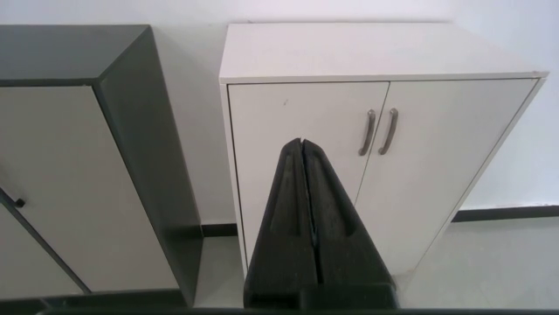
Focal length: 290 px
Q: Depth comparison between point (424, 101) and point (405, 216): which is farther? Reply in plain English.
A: Of point (424, 101) and point (405, 216), the more distant from the viewpoint is point (405, 216).
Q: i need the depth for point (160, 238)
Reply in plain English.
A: From where the picture was taken, point (160, 238) is about 65.9 centimetres away.
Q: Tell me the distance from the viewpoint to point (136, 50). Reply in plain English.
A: Relative to the camera, point (136, 50) sits at a depth of 54.1 centimetres.
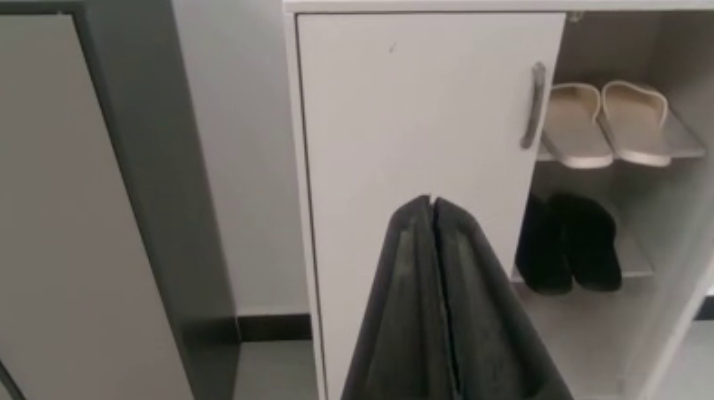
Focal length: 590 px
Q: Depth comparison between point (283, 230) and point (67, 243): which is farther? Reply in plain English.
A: Of point (283, 230) and point (67, 243), the more distant from the viewpoint is point (283, 230).
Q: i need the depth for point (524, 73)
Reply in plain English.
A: From where the picture was taken, point (524, 73) is about 58.5 centimetres away.
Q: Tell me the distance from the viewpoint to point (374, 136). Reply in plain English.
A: Relative to the camera, point (374, 136) sits at a depth of 61.9 centimetres.
